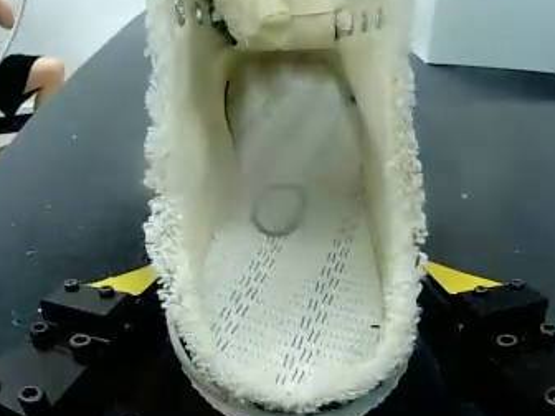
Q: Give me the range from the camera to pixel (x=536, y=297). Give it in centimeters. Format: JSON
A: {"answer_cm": 6.8}
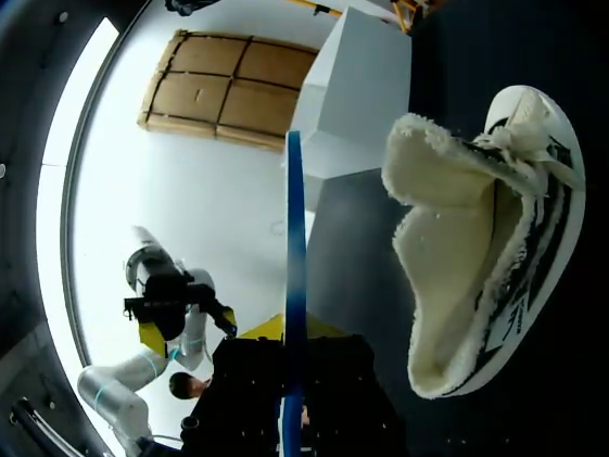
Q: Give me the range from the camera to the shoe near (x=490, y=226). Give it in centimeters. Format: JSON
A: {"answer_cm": 13.0}
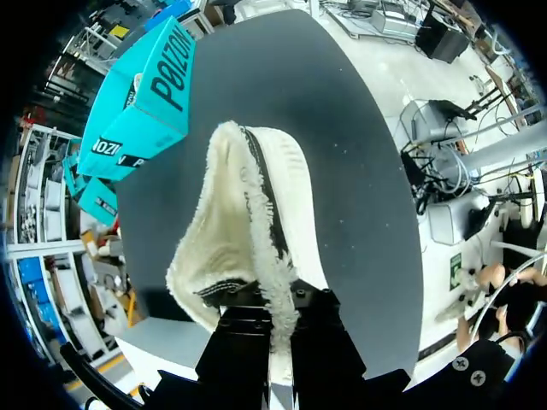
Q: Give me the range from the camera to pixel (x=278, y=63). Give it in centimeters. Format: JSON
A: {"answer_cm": 28.6}
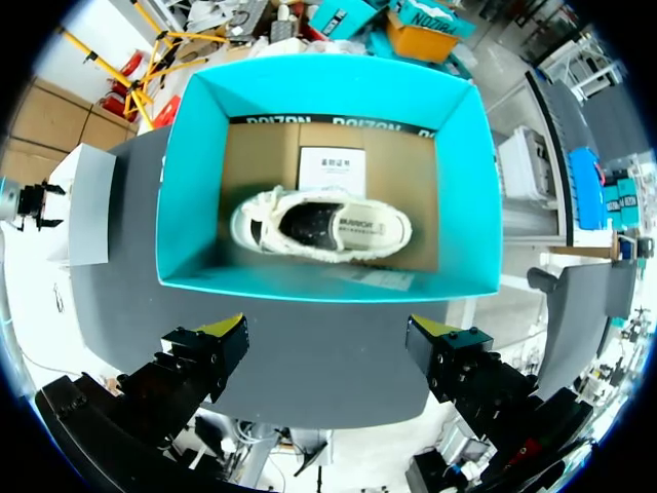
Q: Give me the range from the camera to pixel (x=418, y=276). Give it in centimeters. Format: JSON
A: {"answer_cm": 29.0}
